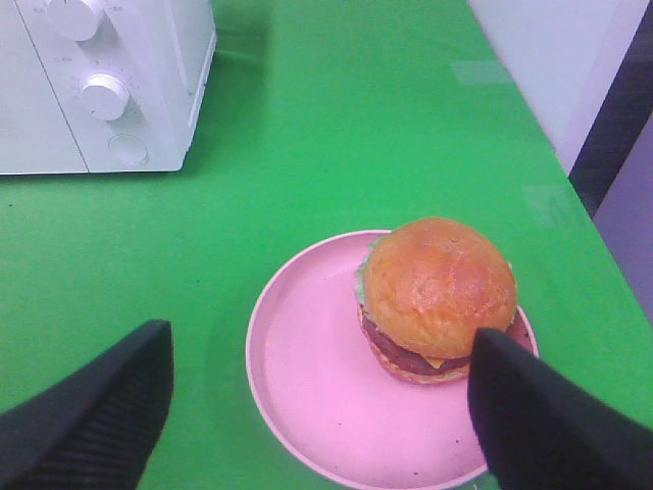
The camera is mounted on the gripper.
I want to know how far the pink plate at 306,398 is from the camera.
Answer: 14.2 in
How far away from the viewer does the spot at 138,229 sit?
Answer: 18.8 in
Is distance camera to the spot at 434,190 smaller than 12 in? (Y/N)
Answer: N
